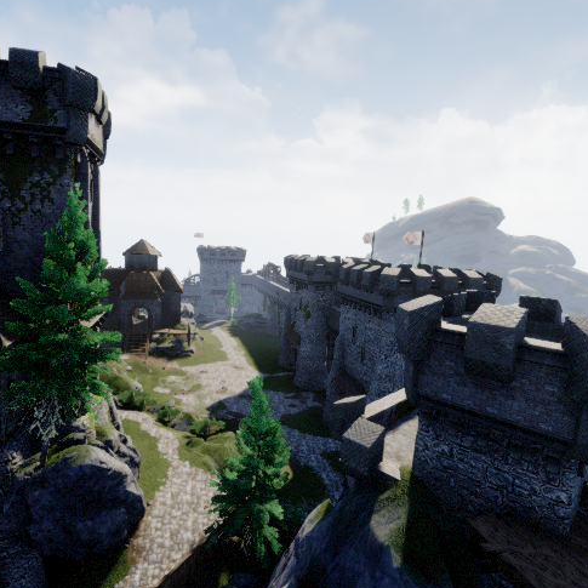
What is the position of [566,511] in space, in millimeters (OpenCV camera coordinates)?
(8268, 6624, 12101)

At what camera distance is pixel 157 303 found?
61.0m

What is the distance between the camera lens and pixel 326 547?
15984mm

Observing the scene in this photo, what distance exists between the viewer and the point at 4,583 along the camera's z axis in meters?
18.9

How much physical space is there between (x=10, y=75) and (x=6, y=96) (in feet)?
3.50

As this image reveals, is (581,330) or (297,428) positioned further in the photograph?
(297,428)

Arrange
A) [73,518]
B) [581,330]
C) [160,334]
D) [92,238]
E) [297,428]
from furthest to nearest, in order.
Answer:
1. [160,334]
2. [297,428]
3. [73,518]
4. [92,238]
5. [581,330]

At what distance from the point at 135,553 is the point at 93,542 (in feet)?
8.62

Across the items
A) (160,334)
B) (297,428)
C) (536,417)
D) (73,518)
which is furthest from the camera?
(160,334)

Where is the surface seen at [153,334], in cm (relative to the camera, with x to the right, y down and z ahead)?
(-2221, 639, 6016)

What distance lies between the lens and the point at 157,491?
25458mm

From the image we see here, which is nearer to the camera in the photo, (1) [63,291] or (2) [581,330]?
(2) [581,330]

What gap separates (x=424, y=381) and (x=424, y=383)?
0.09 metres

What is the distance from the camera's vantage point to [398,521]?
45.1 ft

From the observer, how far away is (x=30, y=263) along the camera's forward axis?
2160 cm

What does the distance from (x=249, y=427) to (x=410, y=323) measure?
12564mm

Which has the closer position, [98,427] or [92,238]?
[92,238]

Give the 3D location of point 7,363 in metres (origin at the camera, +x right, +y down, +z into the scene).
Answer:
(-12.62, 3.07, 16.63)

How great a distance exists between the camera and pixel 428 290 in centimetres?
3209

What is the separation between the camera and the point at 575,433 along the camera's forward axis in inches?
447

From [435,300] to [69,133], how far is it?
2054 cm

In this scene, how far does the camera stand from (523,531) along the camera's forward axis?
1230cm

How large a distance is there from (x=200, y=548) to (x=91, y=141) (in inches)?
955
